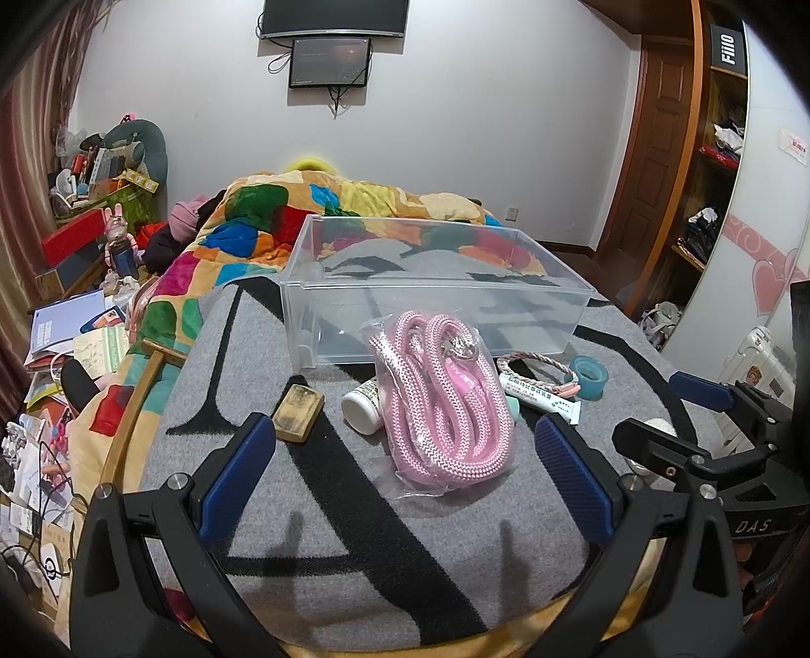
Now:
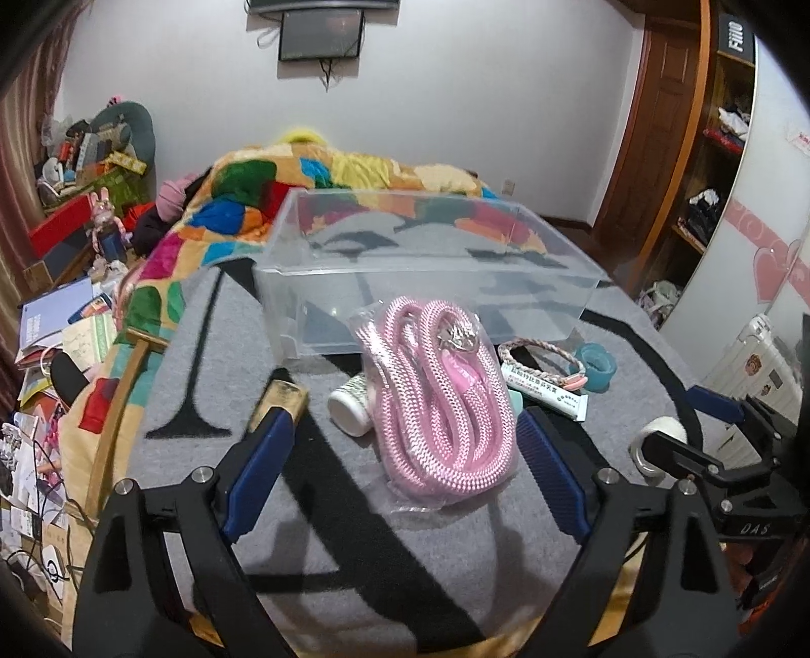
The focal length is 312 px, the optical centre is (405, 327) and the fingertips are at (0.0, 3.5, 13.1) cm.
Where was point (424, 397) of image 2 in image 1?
[429, 398]
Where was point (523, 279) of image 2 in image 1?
[520, 298]
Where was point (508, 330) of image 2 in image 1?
[506, 345]
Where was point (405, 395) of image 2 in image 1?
[412, 396]
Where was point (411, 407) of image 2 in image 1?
[418, 407]
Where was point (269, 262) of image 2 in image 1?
[289, 278]
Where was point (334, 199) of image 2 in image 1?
[343, 225]
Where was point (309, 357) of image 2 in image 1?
[324, 366]
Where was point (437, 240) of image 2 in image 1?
[441, 265]
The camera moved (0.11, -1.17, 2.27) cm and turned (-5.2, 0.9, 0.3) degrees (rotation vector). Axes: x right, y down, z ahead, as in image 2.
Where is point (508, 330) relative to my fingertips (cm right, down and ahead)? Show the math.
Match in image 1: (506, 345)
Lens distortion: small
Corrected for the turn = (506, 345) rotated by (5.2, -0.9, -0.3) degrees = (501, 316)
Disparity in y = 316 - 330 = -14 px
Pixels from centre = 316 - 327 = -11 px
Depth = (focal length * move down - pixels from centre * move ahead) / disparity = (312 * (-1.17) - (-11) * 2.27) / (-14) = (-365.04 - (-24.97)) / (-14) = -340.07 / (-14) = 24.3 cm
Right of the camera ≈ 8.4 cm
Down from the camera ≈ 0.2 cm
From the fingertips = (right, down, depth) - fingertips = (8.4, 0.2, 24.3) - (0.0, 3.5, 13.1) = (8.4, -3.3, 11.2) cm
Is that point where the fingertips would close? no
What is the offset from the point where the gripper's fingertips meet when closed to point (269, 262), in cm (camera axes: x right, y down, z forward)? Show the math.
Match in image 1: (289, 278)
Lens distortion: too large to triangulate
Depth ≈ 17.1 cm
Right of the camera ≈ -8.1 cm
Down from the camera ≈ -3.9 cm
From the fingertips = (right, down, depth) - fingertips = (-8.1, -3.9, 17.1) - (0.0, 3.5, 13.1) = (-8.1, -7.4, 4.0) cm
Is that point where the fingertips would close? no
